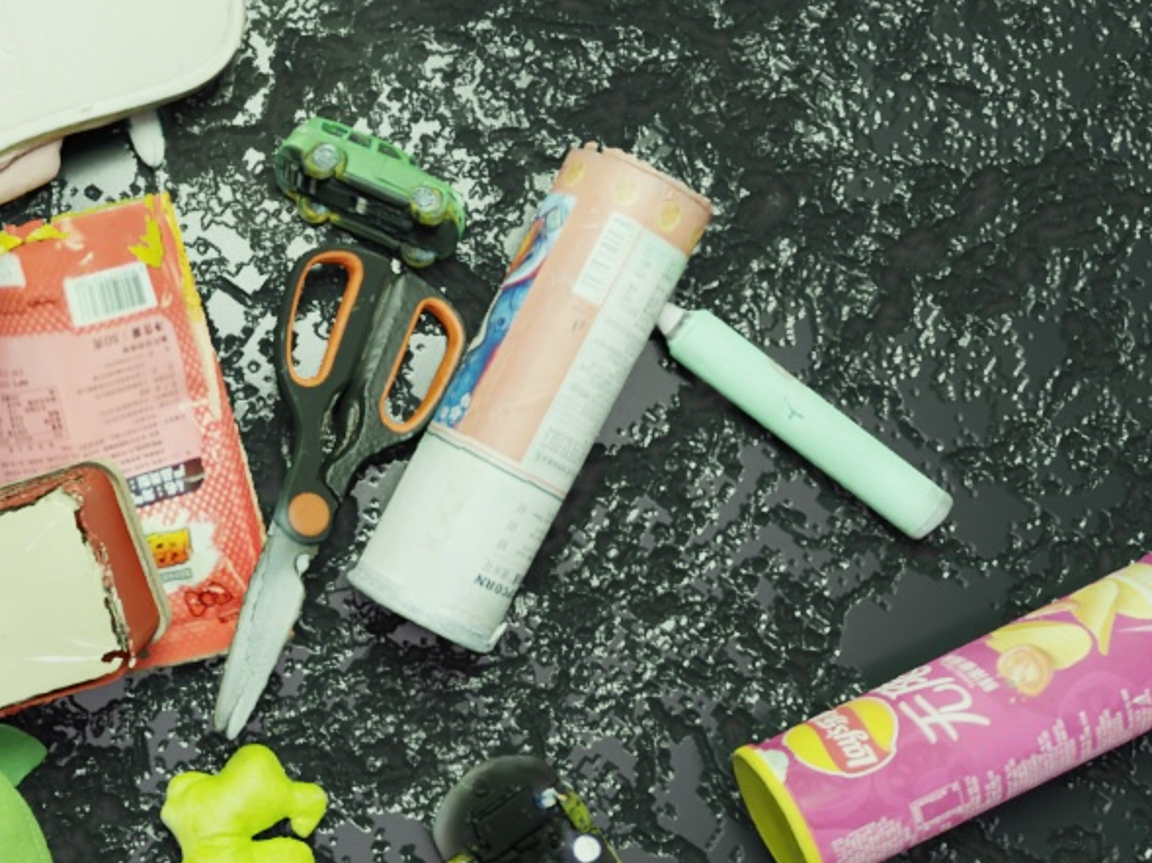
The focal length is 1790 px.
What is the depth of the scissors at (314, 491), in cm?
78.2
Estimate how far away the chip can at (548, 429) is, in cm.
77.5
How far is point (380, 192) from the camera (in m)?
0.79
